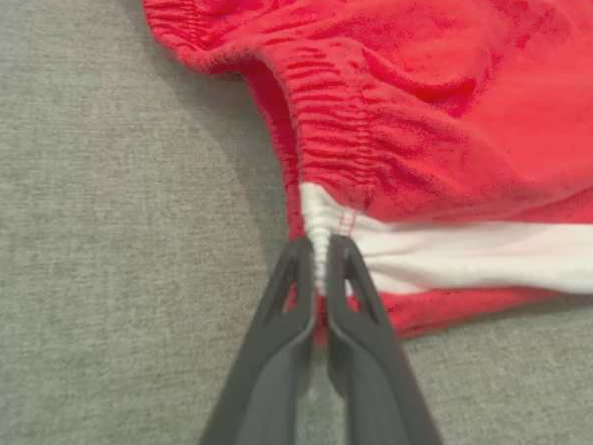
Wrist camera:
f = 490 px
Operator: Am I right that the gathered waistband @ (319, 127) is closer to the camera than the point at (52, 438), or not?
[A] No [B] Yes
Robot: A
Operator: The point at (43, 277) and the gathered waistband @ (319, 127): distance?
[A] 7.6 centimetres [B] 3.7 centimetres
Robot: A
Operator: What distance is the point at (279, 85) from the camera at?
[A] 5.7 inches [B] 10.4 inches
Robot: A
